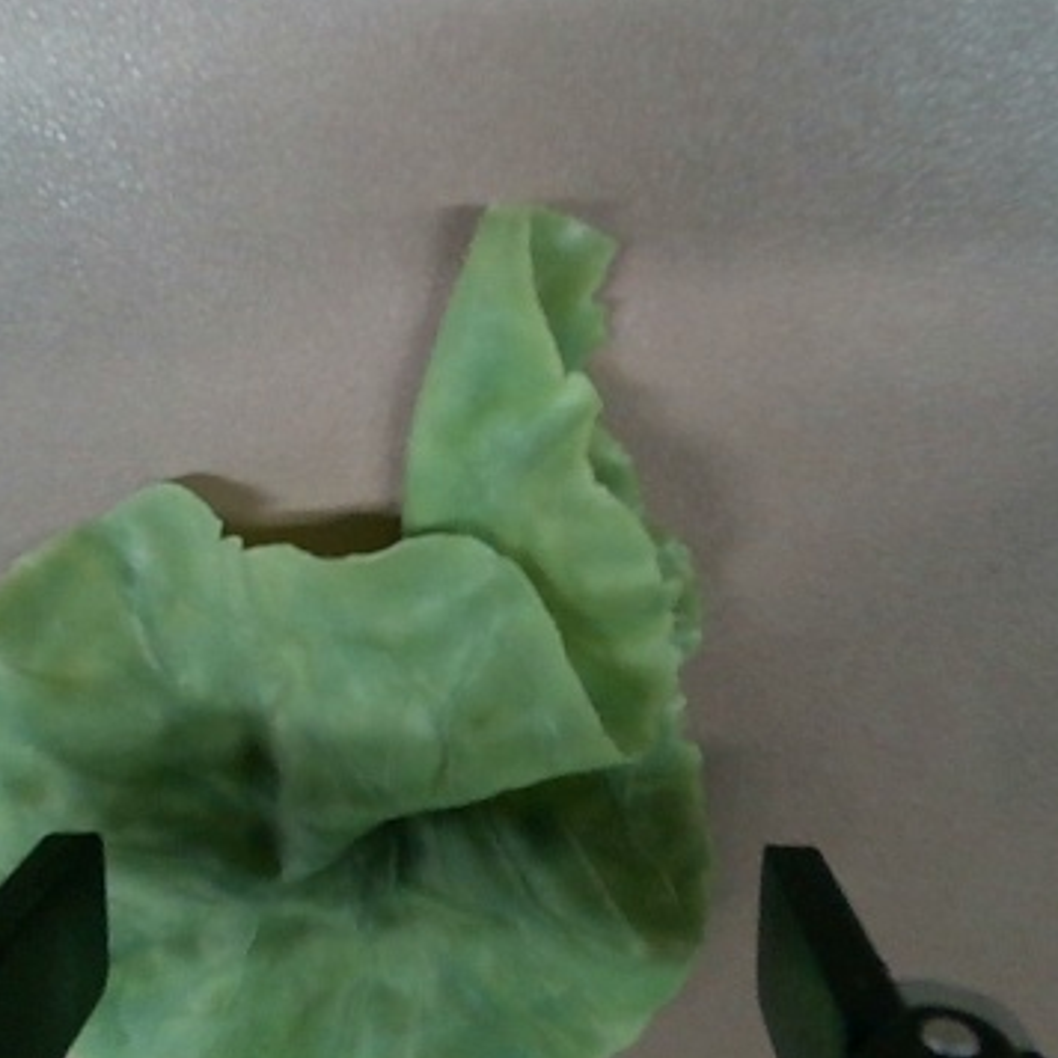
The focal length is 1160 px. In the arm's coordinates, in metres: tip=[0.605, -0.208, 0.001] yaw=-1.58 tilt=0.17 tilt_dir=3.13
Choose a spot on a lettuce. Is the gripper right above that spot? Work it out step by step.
Lettuce: at (337, 812)
Going straight down, the gripper lands at: (433, 902)
Error right in the picture ≈ -0.010 m
Error up in the picture ≈ 0.026 m
Picture right, in the arm's axes = (cos(yaw), sin(yaw)) = (cos(-1.58), sin(-1.58)) = (-0.009, -1.000)
Picture up, in the arm's axes = (-sin(yaw), cos(yaw)) = (1.000, -0.009)
Move = error right × picture right + error up × picture up = -0.010 × (-0.009, -1.000) + 0.026 × (1.000, -0.009) = (0.026, 0.010) m
Goal = tip + move = (0.605, -0.208) + (0.026, 0.010) = (0.631, -0.198) m
Length of the move = √(0.026² + 0.010²) = 0.028 m
Lined up (within 0.02 m)? 0.028 ≥ 0.02, so no
